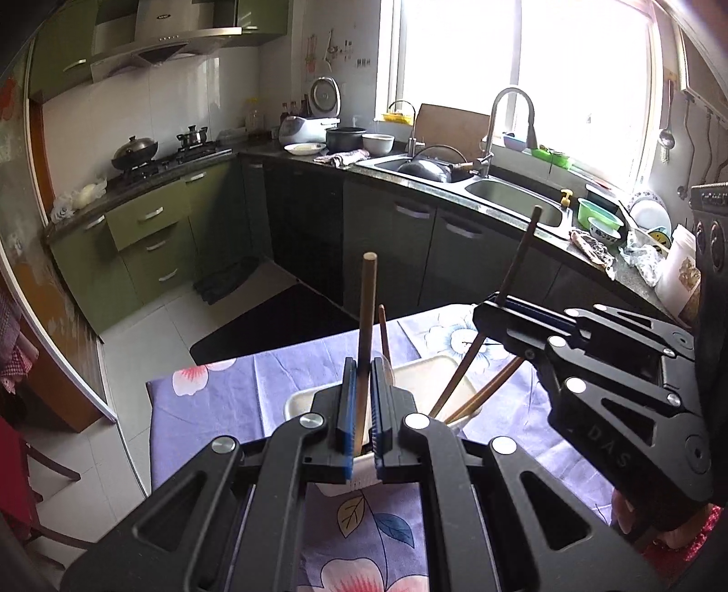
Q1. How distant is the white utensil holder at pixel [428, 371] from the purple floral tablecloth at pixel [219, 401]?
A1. about 29.5 cm

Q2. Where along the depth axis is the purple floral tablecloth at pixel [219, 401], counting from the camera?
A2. about 34.1 cm

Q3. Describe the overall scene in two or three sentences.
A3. Black gripper arms reach over a table in a kitchen, where brown sticks stand in and around a white container. Behind the table are dark and green cabinets, a stove with a range hood, and a sink under a bright window. Bowls, pots and other kitchen items sit along the counter.

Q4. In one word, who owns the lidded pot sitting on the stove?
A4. The photo can't tell who owns the pot.

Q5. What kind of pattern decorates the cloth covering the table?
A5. The cloth has a pattern of flowers and leaves.

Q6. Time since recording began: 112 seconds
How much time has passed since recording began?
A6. 112 seconds have passed since recording began.

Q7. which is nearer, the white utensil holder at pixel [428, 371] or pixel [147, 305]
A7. the white utensil holder at pixel [428, 371]

